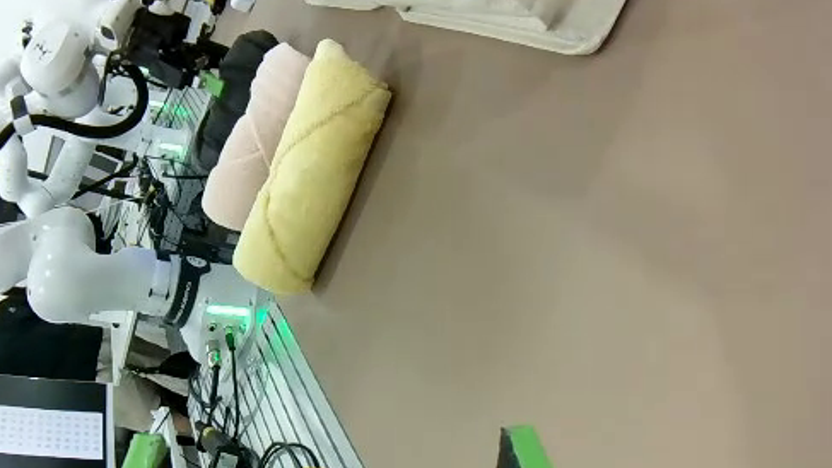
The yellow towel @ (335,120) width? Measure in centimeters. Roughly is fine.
Probably around 8 centimeters.
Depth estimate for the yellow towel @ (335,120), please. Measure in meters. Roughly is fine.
0.50 meters from the camera.
